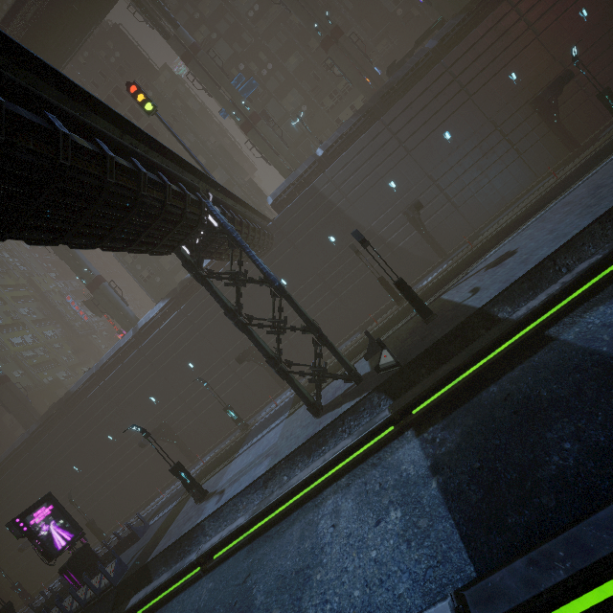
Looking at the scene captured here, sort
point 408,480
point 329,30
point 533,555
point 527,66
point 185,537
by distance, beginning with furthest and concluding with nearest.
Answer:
1. point 329,30
2. point 527,66
3. point 185,537
4. point 408,480
5. point 533,555

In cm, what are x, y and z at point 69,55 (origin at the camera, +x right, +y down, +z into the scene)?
(-2330, -2471, 3012)

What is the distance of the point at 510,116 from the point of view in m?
23.8

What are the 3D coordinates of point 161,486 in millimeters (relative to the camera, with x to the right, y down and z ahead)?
(-15054, 18631, 31797)

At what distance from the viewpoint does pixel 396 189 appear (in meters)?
25.5

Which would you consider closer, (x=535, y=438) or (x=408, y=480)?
(x=535, y=438)

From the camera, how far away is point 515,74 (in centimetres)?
2342

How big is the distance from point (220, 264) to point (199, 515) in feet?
64.9

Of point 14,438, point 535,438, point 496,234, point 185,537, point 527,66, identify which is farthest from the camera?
point 14,438

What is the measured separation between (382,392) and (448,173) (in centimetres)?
2052

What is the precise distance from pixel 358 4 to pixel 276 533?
48317 millimetres

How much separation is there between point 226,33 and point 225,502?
47.2 metres

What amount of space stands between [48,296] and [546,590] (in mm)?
82705

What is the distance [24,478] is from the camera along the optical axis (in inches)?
1314

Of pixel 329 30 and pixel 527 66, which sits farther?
pixel 329 30

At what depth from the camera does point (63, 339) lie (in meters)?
61.5

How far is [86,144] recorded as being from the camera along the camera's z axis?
7445mm

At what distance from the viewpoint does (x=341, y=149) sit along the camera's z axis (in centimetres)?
2625

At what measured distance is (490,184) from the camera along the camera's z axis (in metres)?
24.6

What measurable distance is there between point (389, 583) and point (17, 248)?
92.0 m

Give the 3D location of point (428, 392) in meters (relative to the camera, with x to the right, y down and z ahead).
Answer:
(4.23, 2.97, 10.62)

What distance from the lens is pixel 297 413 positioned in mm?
17781

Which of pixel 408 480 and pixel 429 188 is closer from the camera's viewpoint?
pixel 408 480
